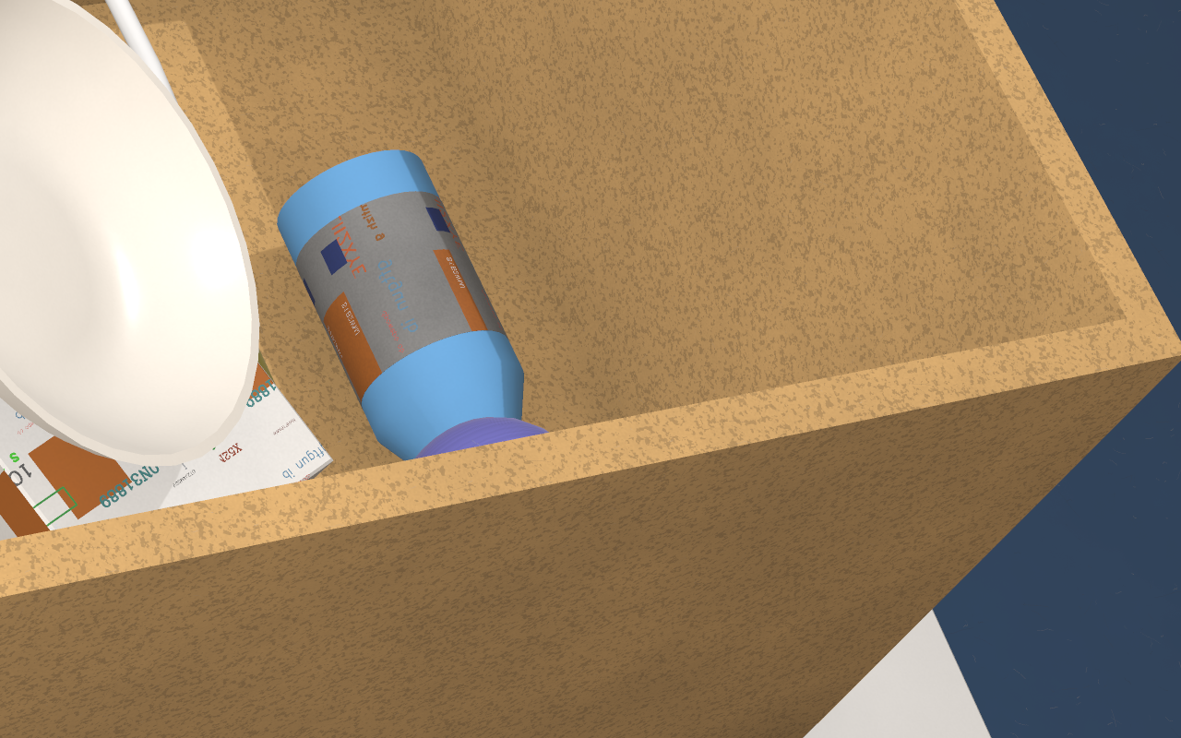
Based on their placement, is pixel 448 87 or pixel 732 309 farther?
pixel 448 87

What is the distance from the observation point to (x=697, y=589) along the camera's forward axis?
1.201m

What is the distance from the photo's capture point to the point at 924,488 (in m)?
1.209

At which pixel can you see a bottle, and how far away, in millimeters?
[400,300], 1327 millimeters

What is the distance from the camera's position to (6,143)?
1145mm

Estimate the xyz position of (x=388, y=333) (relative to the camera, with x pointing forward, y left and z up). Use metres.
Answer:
(1.325, 0.059, 0.010)

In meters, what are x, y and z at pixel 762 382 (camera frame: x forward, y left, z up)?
(1.334, -0.051, -0.004)

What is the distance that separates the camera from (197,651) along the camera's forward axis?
1.081m

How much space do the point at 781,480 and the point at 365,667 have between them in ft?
0.380

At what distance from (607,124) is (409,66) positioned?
0.297ft

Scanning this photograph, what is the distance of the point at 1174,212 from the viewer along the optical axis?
2893mm

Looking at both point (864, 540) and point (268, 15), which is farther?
point (268, 15)

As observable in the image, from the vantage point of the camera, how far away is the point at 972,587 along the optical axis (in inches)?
104.17

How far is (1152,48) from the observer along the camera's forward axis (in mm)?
2969

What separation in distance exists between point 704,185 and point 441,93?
130 millimetres

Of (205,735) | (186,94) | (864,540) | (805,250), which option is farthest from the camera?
(186,94)

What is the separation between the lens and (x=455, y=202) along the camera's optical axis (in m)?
1.416

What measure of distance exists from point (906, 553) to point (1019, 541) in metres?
1.441
